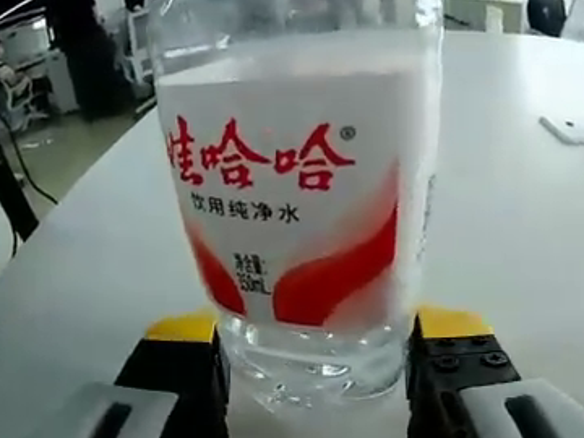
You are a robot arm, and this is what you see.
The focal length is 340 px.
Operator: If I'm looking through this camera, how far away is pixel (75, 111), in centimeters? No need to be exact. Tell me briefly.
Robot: Pixel (75, 111) lies at roughly 310 centimeters from the camera.
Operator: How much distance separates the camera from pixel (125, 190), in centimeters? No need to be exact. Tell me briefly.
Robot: Pixel (125, 190) is at a depth of 26 centimeters.
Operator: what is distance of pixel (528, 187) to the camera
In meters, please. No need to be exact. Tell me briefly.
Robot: From the viewpoint of this photo, pixel (528, 187) is 0.19 meters away.
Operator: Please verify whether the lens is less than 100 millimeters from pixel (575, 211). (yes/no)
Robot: No.
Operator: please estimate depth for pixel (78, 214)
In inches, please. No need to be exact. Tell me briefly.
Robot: In this image, the depth of pixel (78, 214) is roughly 9 inches.
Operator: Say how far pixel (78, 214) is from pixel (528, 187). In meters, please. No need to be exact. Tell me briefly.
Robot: Measured in 3D, the distance from pixel (78, 214) to pixel (528, 187) is 0.33 meters.
